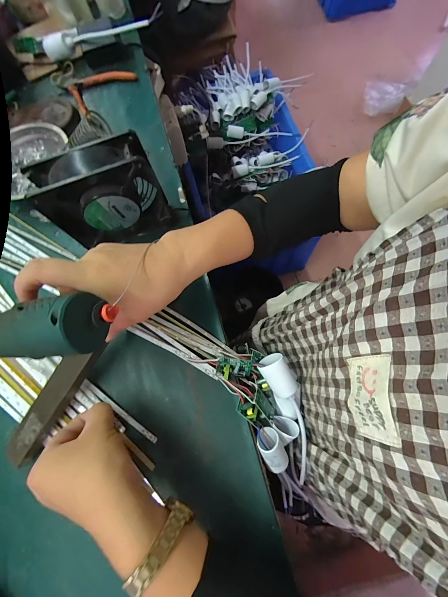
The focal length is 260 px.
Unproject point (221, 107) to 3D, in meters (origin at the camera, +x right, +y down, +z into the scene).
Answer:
(-0.008, -0.584, 0.802)

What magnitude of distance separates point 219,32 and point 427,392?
1228 millimetres

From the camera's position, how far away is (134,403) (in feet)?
0.993

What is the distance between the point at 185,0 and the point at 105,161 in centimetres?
90.7

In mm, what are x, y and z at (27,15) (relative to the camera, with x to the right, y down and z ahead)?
(-370, -532, 495)

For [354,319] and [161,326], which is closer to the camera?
[354,319]

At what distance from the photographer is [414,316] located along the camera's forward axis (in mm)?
175

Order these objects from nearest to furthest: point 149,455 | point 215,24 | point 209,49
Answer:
point 149,455 → point 215,24 → point 209,49

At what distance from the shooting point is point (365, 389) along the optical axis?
199 mm

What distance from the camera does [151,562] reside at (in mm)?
180

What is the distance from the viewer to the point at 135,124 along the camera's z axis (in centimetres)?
41.5

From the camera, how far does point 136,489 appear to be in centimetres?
20.7

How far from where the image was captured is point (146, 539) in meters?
0.186

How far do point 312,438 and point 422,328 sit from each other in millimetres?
222

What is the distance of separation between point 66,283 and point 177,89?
3.053ft

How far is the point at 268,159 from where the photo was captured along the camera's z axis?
76.9 cm

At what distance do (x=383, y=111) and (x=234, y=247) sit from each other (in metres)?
1.694

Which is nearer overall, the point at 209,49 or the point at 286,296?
the point at 286,296

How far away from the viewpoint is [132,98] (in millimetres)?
433

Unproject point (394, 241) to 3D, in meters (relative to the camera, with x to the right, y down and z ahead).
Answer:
(0.140, -0.047, 0.216)

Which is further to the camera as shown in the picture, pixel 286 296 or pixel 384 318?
pixel 286 296

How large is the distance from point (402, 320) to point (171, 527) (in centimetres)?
22.9

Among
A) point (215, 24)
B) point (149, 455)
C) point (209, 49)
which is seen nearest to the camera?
point (149, 455)
